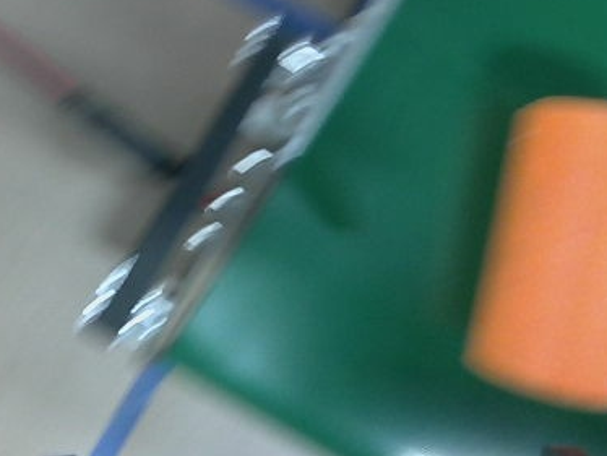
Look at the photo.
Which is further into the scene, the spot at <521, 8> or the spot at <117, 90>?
The spot at <117, 90> is farther.

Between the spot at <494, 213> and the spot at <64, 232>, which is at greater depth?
The more distant is the spot at <64, 232>.

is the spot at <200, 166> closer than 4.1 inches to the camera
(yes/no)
No.

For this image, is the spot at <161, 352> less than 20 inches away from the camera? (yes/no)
Yes.

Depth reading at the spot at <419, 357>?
I'd estimate 10.0 inches.

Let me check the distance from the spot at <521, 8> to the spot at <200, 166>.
approx 4.5 inches

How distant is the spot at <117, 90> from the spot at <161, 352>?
~4.3 inches

